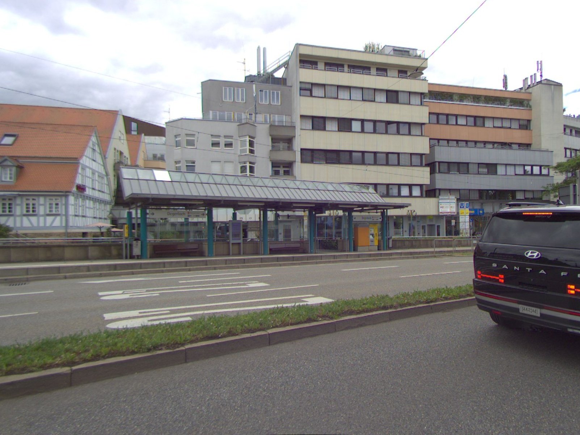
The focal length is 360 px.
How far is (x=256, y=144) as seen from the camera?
138 feet

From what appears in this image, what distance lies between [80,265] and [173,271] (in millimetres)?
4524

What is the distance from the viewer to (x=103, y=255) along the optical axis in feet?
60.2

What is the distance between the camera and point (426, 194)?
53480 mm

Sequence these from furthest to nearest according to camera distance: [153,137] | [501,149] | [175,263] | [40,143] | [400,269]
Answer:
[153,137], [501,149], [40,143], [175,263], [400,269]

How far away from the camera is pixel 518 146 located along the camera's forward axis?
54.1 m

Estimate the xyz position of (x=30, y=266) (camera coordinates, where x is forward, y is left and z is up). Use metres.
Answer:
(15.08, 10.51, -1.90)

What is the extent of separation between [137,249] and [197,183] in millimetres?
5330

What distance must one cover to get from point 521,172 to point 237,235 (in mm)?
50675

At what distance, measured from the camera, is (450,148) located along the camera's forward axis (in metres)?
51.0

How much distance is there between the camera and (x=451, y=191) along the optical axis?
51227 mm

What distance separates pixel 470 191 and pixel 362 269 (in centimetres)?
4589

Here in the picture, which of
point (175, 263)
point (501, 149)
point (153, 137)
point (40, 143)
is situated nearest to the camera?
point (175, 263)

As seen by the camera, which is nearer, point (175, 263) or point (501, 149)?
point (175, 263)

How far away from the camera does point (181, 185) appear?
69.2 ft

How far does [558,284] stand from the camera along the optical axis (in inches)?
137

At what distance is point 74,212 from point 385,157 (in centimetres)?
3401

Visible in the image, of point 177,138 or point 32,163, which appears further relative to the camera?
point 177,138

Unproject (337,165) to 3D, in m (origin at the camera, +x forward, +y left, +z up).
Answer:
(42.80, -5.78, 6.05)

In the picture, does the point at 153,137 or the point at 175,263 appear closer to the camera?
the point at 175,263

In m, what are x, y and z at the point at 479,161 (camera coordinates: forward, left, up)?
(52.44, -28.58, 8.19)

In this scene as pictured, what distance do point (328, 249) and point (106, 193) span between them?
27822 millimetres

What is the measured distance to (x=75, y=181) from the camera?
32424 mm
